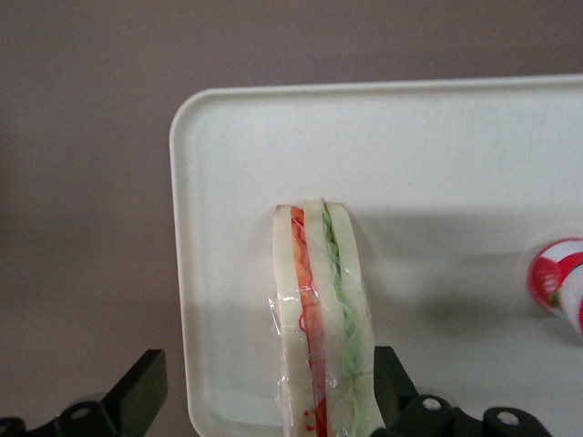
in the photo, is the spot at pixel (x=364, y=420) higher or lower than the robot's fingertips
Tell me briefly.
The spot at pixel (x=364, y=420) is lower in the photo.
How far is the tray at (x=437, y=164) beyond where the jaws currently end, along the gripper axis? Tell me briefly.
The tray at (x=437, y=164): 0.069 m.
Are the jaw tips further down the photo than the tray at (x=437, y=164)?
Yes.
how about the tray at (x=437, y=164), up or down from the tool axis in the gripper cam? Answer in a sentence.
It has to go up to point at the tray at (x=437, y=164).
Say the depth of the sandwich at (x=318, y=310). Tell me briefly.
Its depth is about 0.182 m.
